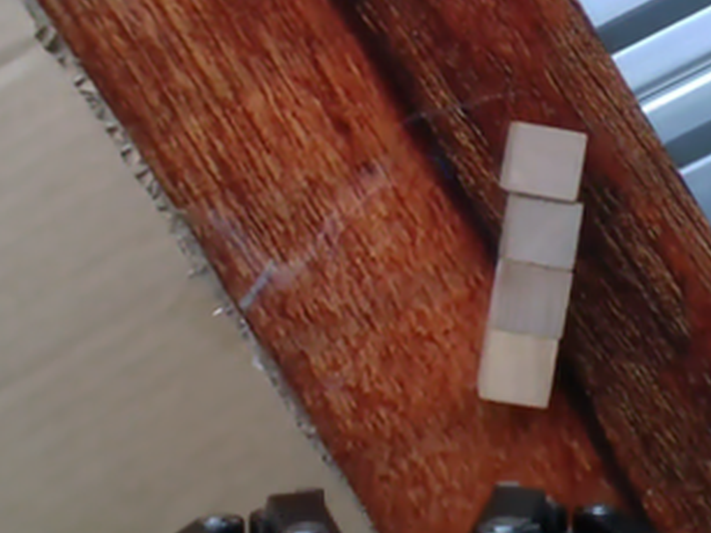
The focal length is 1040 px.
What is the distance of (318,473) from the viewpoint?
1.024 feet

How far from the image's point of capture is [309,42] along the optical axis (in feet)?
1.003

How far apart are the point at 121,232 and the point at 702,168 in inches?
6.77

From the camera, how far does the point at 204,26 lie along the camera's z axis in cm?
30.6

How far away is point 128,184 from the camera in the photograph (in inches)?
12.03

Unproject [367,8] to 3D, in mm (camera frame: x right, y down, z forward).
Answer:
(3, -76, 304)

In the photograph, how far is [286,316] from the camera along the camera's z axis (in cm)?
31.4

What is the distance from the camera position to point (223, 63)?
1.007ft

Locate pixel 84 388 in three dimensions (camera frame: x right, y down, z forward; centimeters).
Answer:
(-7.8, 3.5, 31.1)

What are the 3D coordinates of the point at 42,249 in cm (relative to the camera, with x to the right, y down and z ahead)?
(-8.9, -0.5, 30.8)

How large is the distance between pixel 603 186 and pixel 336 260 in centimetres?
8.2

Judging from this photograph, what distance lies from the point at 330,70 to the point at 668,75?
10.0 centimetres

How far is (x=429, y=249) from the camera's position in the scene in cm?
31.0

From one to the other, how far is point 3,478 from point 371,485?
106 mm

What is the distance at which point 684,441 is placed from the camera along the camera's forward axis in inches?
12.30

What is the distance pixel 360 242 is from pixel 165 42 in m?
0.081

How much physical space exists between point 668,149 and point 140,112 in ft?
0.513

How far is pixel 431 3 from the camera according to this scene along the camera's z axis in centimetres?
30.3
